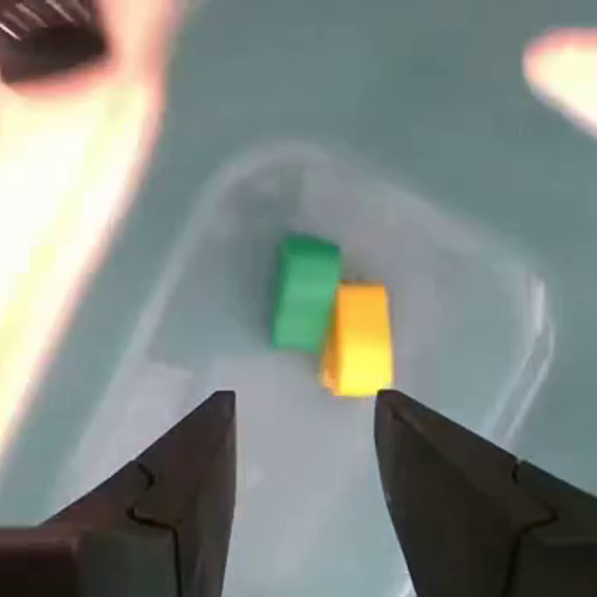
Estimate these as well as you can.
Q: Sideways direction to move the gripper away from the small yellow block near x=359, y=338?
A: left
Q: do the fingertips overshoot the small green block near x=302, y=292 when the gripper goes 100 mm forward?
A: yes
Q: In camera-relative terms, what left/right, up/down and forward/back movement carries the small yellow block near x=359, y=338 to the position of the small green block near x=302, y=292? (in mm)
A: left by 18 mm, up by 15 mm and back by 1 mm
